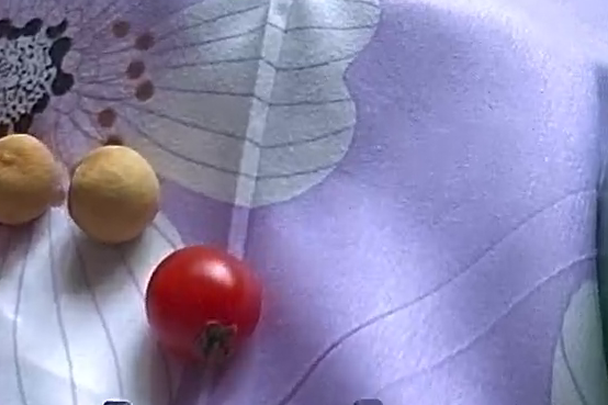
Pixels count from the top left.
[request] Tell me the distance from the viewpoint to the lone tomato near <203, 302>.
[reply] ~0.153 m
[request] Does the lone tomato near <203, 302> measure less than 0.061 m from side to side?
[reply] yes
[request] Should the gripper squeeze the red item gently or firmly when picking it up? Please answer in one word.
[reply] Gently
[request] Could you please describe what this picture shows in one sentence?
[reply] A shiny red tomato and two round, yellowish-tan objects rest on a purple cloth with a large white and grey floral pattern.
